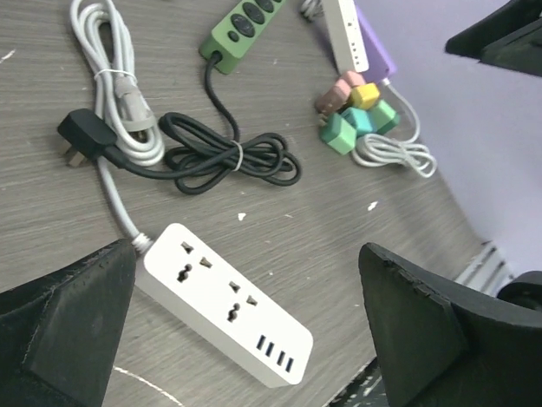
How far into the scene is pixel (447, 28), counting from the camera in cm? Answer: 69.9 cm
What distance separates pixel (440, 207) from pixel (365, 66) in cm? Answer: 27.8 cm
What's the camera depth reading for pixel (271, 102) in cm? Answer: 48.6 cm
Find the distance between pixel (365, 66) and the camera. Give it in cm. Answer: 64.6 cm
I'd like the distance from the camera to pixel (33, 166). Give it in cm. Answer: 26.7 cm
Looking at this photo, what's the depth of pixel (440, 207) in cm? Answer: 66.9 cm
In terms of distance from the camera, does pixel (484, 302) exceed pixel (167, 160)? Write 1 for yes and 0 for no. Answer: 0
